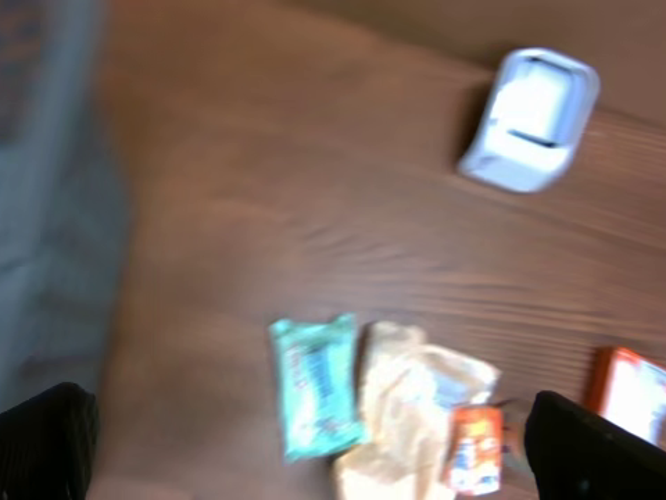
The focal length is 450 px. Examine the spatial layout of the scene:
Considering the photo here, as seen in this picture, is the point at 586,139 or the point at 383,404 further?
the point at 586,139

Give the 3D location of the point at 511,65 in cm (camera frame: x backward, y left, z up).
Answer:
(-46.5, -18.0, 18.6)

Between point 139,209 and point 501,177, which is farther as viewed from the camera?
point 501,177

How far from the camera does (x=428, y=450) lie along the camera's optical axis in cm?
41.0

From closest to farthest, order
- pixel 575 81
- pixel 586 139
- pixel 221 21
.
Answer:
1. pixel 575 81
2. pixel 221 21
3. pixel 586 139

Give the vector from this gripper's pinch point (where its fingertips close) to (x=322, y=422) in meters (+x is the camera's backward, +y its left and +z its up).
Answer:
(-0.320, 0.004, -0.126)

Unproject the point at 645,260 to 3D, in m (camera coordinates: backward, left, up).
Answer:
(-0.544, -0.366, -0.012)

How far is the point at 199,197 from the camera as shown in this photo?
463 mm

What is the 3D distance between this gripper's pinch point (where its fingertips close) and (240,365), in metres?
0.360

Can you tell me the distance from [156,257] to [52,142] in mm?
163

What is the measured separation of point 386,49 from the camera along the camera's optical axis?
54.1 cm

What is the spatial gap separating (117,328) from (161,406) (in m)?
0.086

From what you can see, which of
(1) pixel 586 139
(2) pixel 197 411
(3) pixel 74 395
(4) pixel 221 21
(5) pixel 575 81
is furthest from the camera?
(1) pixel 586 139

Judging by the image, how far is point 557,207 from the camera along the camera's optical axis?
537 millimetres

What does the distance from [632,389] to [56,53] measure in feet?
2.271

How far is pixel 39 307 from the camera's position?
1.205 feet

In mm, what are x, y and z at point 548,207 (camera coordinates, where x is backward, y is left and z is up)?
(-535, -250, 49)

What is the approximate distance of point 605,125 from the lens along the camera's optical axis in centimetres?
57.5

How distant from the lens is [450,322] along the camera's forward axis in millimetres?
484

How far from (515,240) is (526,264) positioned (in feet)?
0.095

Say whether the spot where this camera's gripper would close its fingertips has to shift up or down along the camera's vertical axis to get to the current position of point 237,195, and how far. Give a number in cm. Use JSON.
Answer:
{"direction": "up", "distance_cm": 9.2}

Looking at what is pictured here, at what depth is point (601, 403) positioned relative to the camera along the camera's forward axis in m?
0.462

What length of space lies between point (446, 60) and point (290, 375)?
0.412m

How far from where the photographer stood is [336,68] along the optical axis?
0.524 metres

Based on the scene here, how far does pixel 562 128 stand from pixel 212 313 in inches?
15.81

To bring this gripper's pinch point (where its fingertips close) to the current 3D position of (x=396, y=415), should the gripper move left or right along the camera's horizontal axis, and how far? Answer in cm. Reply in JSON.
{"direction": "right", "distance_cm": 6.4}

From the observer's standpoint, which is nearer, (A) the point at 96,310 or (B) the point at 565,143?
(A) the point at 96,310
